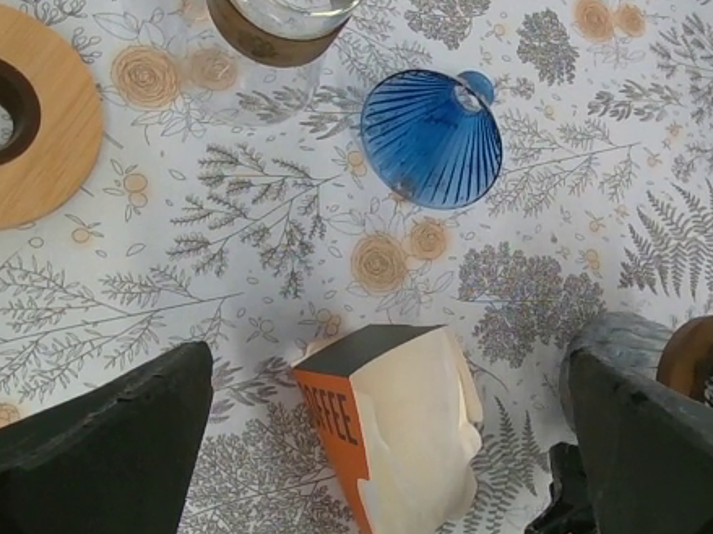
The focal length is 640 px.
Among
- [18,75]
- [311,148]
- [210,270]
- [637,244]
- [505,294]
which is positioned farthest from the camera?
[637,244]

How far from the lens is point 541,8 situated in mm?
497

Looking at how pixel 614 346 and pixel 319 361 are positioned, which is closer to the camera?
pixel 319 361

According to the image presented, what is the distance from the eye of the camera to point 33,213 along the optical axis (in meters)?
0.333

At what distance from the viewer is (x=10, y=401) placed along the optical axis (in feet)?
1.116

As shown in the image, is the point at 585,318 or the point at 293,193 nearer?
the point at 293,193

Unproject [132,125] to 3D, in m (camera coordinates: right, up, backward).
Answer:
(-0.131, 0.083, -0.379)

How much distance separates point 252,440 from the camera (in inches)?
14.93

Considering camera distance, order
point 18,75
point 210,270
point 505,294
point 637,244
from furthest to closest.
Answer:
point 637,244, point 505,294, point 210,270, point 18,75

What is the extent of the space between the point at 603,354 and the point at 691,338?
0.335 ft

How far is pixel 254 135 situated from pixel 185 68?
0.185ft

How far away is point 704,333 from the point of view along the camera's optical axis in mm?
328

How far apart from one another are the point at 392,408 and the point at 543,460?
21.4cm

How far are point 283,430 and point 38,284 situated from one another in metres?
0.160

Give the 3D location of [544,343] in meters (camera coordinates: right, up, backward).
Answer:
(0.139, -0.056, -0.459)

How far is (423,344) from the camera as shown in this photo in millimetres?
287

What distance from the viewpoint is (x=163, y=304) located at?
0.372 meters

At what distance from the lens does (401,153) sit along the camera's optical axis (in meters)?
0.436

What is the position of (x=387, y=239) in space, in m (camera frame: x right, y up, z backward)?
(0.021, 0.018, -0.426)

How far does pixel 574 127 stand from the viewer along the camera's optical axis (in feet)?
1.619

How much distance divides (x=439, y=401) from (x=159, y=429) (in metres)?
0.194

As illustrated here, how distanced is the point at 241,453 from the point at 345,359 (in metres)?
0.109
